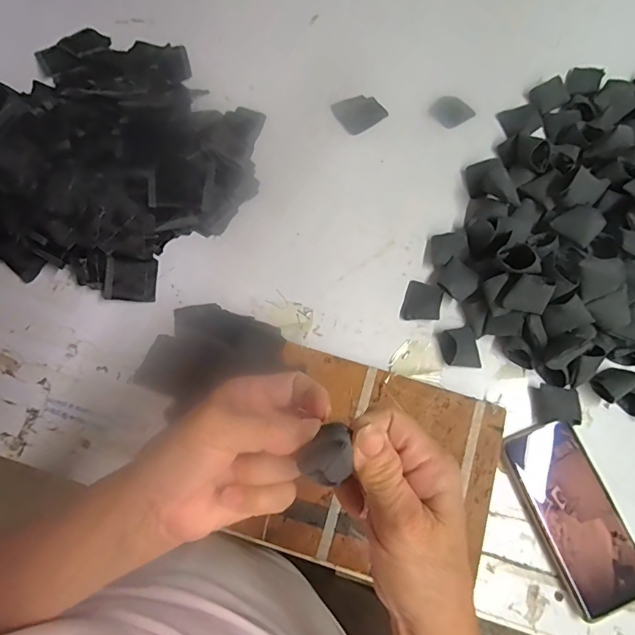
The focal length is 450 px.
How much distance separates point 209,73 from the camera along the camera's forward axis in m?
0.547

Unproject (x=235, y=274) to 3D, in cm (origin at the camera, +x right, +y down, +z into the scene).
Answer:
(-8.7, -4.6, 47.7)

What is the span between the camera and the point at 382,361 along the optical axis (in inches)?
17.95

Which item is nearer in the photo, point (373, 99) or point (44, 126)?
point (44, 126)

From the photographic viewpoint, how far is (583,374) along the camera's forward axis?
441 millimetres

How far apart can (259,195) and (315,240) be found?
8.1 cm

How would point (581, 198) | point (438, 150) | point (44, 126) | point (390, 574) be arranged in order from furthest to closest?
1. point (438, 150)
2. point (581, 198)
3. point (44, 126)
4. point (390, 574)

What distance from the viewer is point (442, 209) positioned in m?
0.503

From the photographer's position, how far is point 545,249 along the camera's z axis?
1.493ft

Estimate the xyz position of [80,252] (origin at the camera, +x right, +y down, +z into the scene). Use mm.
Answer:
(-235, -64, 442)

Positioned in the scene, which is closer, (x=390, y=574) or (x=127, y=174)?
(x=390, y=574)

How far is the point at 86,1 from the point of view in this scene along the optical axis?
581 millimetres

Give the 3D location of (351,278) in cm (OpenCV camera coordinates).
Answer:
(3.6, -4.2, 47.9)

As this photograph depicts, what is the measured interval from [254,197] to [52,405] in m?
0.295

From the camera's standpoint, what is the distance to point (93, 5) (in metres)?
0.578

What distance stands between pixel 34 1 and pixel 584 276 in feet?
2.440

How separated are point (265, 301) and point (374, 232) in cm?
14.3

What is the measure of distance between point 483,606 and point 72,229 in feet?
1.670

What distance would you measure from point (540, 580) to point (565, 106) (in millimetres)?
525

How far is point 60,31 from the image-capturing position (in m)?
0.564

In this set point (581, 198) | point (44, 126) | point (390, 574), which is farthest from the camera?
point (581, 198)

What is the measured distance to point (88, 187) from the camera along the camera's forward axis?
1.404ft

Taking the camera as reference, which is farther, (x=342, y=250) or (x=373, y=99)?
(x=373, y=99)
